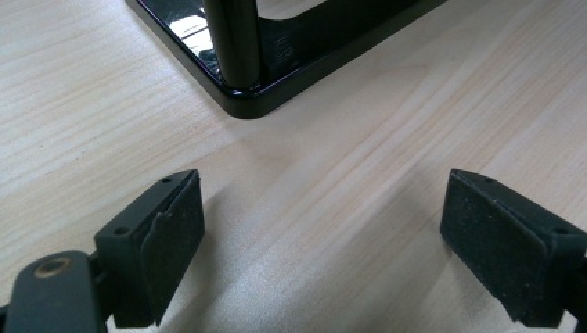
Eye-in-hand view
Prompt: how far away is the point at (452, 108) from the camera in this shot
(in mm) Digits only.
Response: 127

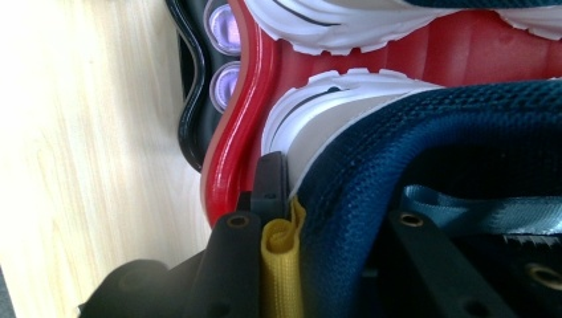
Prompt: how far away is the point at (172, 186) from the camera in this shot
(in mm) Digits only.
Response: 453

